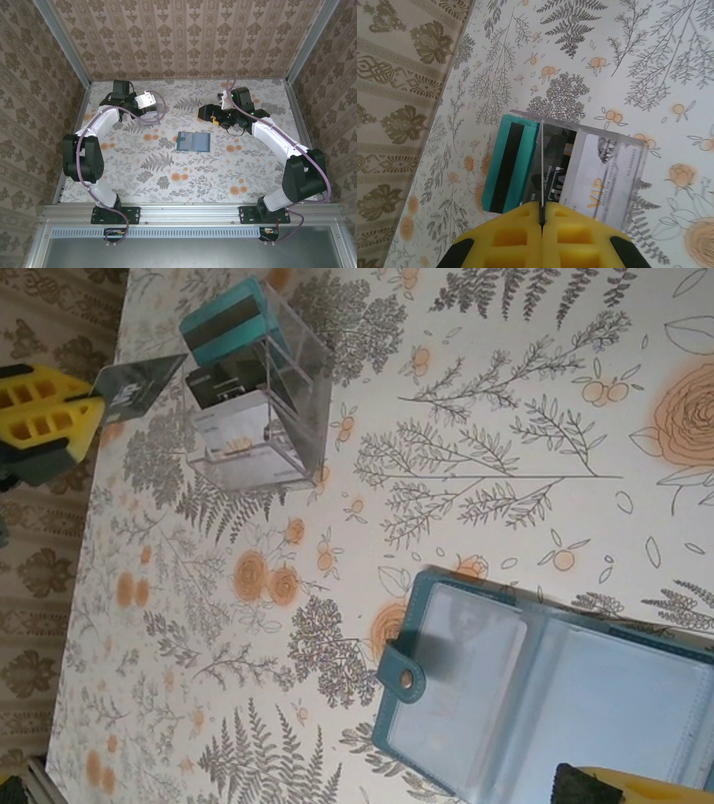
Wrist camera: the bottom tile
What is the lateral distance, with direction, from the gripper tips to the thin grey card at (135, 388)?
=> Around 8.7 cm to the left.
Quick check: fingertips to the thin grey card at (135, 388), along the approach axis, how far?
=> 26.8 cm from the fingertips.
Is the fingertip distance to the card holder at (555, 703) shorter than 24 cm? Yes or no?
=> yes
